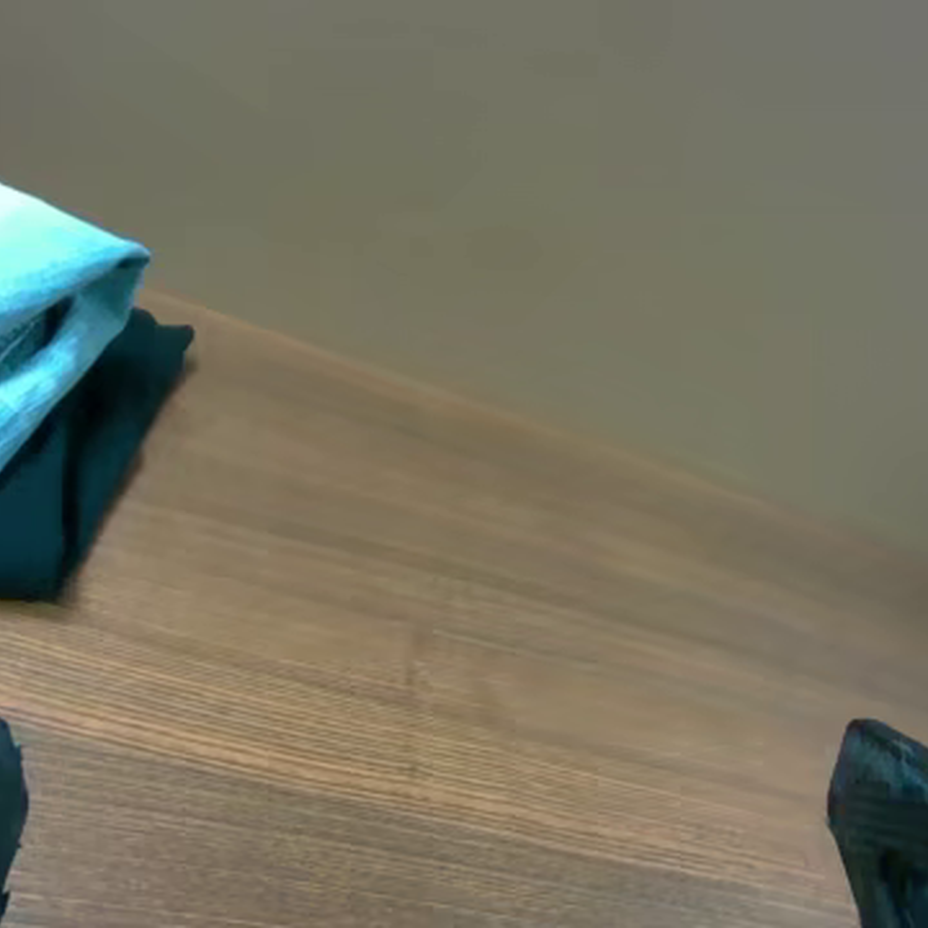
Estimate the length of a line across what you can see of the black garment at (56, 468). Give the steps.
Actual size: about 4.5 cm
Endpoints: (26, 443), (107, 511)
Size in the image = sqrt((107 - 26)^2 + (511 - 443)^2) = 106 px
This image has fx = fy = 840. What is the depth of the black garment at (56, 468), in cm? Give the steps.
Distance from the camera = focal length * actual size / size in the image = 840 * 4.5 / 106 = 35.7 cm
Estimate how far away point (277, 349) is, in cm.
58.0
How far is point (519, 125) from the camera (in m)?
0.54
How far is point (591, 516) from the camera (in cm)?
55.3
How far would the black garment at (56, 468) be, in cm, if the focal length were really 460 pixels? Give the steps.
Distance from the camera = focal length * actual size / size in the image = 460 * 4.5 / 106 = 19.5 cm
